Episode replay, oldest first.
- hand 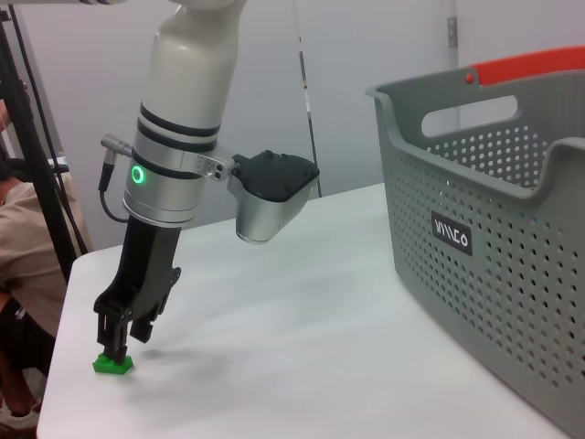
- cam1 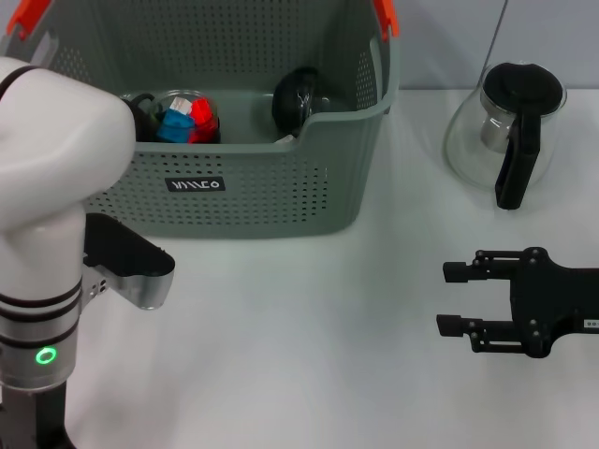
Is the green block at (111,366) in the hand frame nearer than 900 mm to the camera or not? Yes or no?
Yes.
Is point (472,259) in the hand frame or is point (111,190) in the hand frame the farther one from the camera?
point (111,190) in the hand frame
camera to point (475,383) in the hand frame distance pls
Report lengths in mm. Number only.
419
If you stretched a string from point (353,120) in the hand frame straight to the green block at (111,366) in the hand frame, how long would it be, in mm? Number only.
595
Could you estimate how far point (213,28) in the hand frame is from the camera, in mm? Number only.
365
